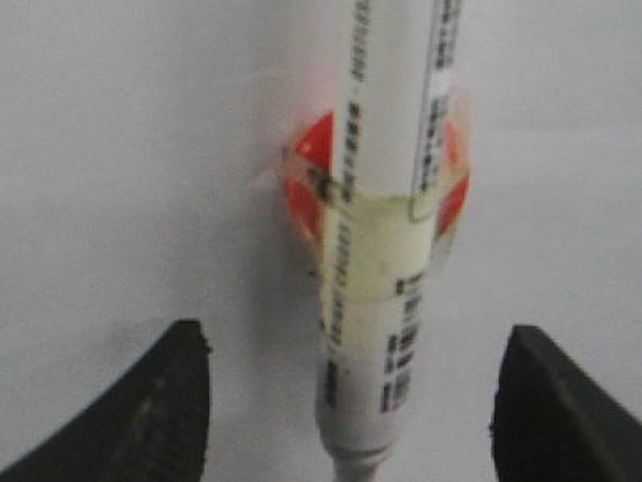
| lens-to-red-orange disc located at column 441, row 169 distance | 0.107 m |
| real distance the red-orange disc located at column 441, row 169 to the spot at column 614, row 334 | 0.074 m |
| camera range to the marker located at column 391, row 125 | 0.096 m |
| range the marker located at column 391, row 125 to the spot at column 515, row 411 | 0.042 m |
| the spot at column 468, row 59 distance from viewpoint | 0.121 m |
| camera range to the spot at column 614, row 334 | 0.160 m |
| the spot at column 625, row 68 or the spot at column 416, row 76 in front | the spot at column 416, row 76 |
